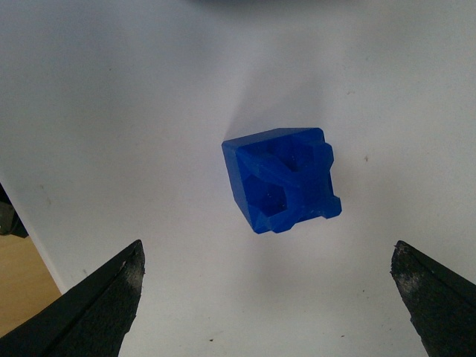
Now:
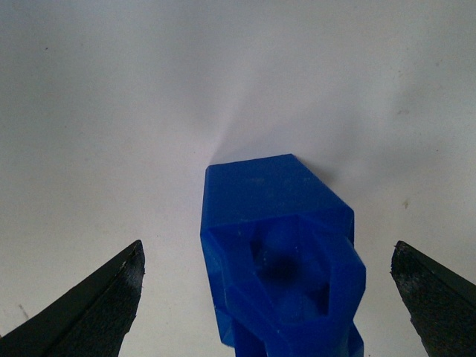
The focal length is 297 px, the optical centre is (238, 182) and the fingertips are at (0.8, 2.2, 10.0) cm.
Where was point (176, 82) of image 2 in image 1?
[196, 84]
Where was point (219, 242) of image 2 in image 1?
[247, 152]
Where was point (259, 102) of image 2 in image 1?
[254, 93]
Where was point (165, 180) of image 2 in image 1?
[192, 154]
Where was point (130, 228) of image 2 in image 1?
[169, 195]
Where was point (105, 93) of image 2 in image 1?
[148, 95]
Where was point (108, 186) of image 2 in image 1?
[152, 162]
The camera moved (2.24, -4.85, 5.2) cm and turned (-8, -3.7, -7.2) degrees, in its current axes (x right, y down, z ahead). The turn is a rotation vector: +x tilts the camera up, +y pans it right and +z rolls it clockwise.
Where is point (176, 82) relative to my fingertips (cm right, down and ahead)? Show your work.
Match in image 1: (196, 84)
Lens distortion: small
Without the rotation = (196, 84) rotated by (8, 3.7, 7.2) degrees = (229, 33)
Shift in x = 229 − 176 = 53 px
Pixels from centre = 229 − 238 = -9 px
Depth = (focal length × move right − pixels from centre × move ahead) / shift = (297 × 2.24 − (-9) × 5.2) / 53 = (665.28 − (-46.8)) / 53 = 712.08 / 53 = 13.4 cm
Right of the camera = (x − centre x) × depth / focal length = (176 − 238) × 13.4 / 297 = -2.8 cm
Down from the camera = (y − centre y) × depth / focal length = (82 − 182) × 13.4 / 297 = -4.5 cm
Offset = (right, down, depth) − fingertips = (-2.8, -4.5, 13.4) − (0.8, 2.2, 10.0) = (-3.6, -6.7, 3.4) cm
Is that point where the fingertips would close? no
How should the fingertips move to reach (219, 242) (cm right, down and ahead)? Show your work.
Match in image 1: (247, 152)
Lens distortion: small
Without the rotation = (247, 152) rotated by (8, 3.7, 7.2) degrees = (273, 112)
Shift in y = 112 − 242 = -130 px
Pixels from centre = 112 − 182 = -70 px
Depth = (focal length × move down − pixels from centre × move ahead) / shift = (297 × (-4.85) − (-70) × 5.2) / (-130) = (-1440.45 − (-364)) / (-130) = -1076.45 / (-130) = 8.3 cm
Right of the camera = (x − centre x) × depth / focal length = (219 − 238) × 8.3 / 297 = -0.5 cm
Down from the camera = (y − centre y) × depth / focal length = (242 − 182) × 8.3 / 297 = 1.7 cm
Offset = (right, down, depth) − fingertips = (-0.5, 1.7, 8.3) − (0.8, 2.2, 10.0) = (-1.3, -0.5, -1.7) cm
Is that point where the fingertips would close? maybe
